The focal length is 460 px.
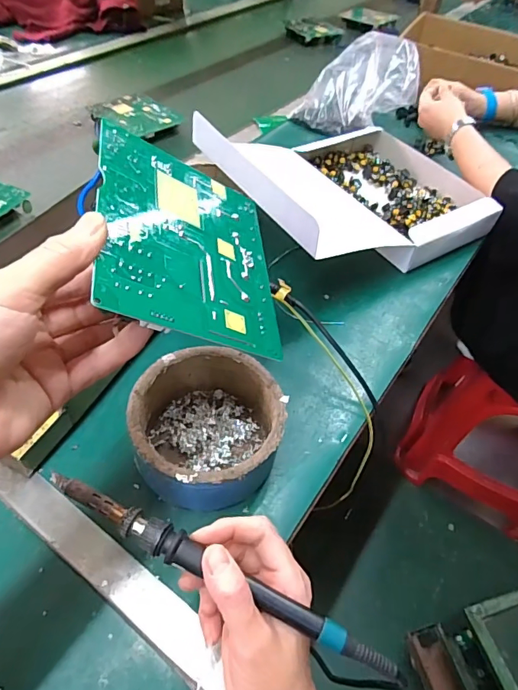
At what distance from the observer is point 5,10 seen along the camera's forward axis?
1.032 m

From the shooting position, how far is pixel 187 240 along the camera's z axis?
0.258m

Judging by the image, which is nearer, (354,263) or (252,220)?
(252,220)

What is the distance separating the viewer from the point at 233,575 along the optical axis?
0.871 feet

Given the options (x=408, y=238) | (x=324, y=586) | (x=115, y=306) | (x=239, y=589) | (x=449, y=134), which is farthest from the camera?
(x=324, y=586)

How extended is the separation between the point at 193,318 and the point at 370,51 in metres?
0.823

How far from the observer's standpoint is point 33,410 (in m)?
0.197

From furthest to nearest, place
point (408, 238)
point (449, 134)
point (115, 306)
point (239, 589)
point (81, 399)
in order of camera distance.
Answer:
point (449, 134) → point (408, 238) → point (81, 399) → point (239, 589) → point (115, 306)

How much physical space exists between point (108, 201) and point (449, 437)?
42.63 inches

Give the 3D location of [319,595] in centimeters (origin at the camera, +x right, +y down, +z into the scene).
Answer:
(18.8, 78.7, 144.1)

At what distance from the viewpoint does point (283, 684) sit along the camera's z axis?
258 millimetres

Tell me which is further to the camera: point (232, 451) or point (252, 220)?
point (232, 451)

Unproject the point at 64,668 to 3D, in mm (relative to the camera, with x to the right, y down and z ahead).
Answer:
(-129, 215, 305)

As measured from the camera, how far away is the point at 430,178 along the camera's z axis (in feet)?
2.331

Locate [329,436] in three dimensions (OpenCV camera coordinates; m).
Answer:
(0.065, 0.085, 0.426)

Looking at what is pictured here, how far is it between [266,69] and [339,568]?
4.540ft

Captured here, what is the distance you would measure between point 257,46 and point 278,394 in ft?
3.413

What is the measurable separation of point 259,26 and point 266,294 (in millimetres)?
1193

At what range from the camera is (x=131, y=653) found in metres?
0.311

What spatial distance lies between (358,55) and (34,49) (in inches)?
26.77

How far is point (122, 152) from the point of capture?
0.258m

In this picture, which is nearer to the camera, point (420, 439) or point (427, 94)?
point (427, 94)

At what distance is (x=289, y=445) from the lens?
0.421m
